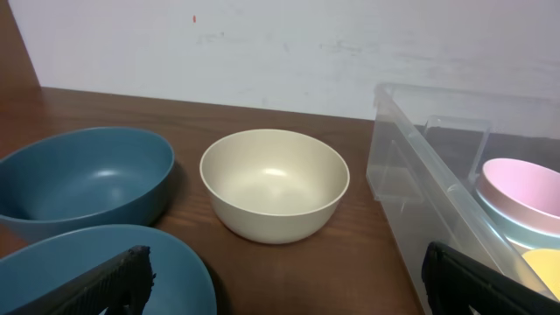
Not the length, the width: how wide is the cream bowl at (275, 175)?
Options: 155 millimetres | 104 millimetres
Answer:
155 millimetres
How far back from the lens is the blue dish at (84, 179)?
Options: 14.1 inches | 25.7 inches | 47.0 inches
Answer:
14.1 inches
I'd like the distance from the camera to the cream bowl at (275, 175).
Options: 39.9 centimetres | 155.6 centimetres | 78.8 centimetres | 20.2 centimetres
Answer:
39.9 centimetres
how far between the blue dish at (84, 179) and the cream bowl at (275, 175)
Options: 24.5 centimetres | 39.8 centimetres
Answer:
24.5 centimetres
